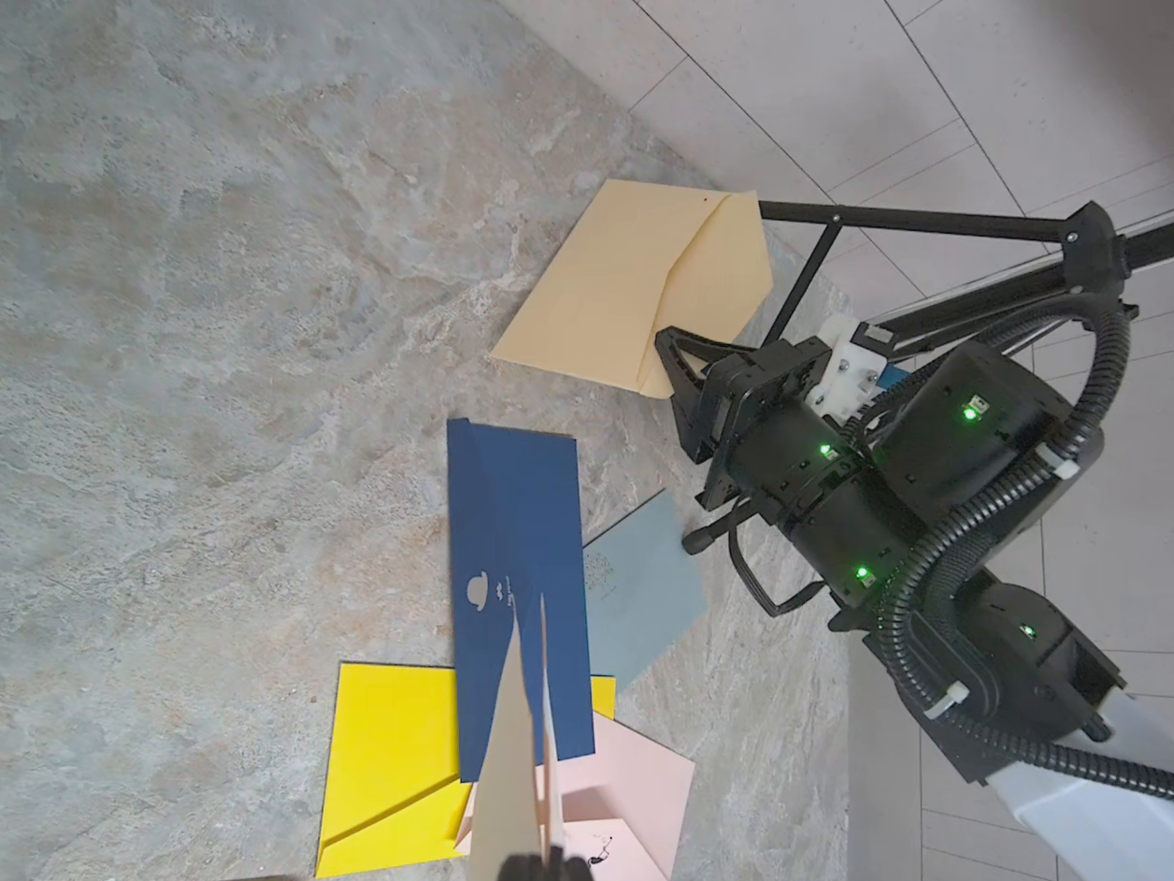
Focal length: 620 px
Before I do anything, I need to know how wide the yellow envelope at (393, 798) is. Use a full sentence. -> A gripper closing on the yellow envelope at (393, 798) needs an opening of about 3.2 inches.
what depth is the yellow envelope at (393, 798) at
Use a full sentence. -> Seen from the camera, the yellow envelope at (393, 798) lies at a depth of 14.6 inches.
